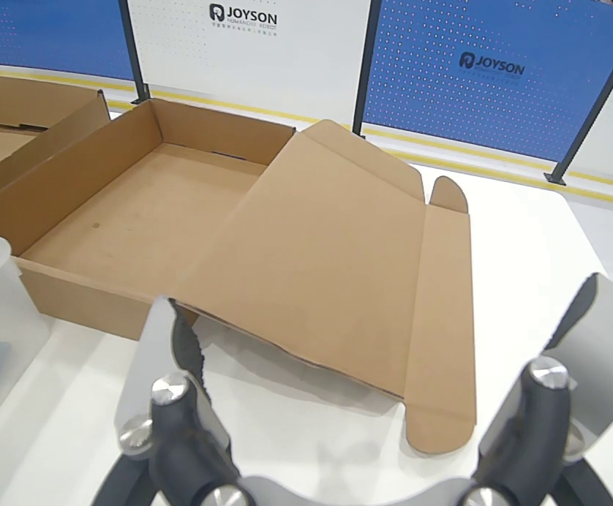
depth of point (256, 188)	0.384 meters
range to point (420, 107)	2.265 meters
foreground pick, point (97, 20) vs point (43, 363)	point (43, 363)
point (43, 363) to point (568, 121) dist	2.767 meters
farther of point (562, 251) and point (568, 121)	point (568, 121)
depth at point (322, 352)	0.270 meters
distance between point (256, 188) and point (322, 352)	0.195 meters
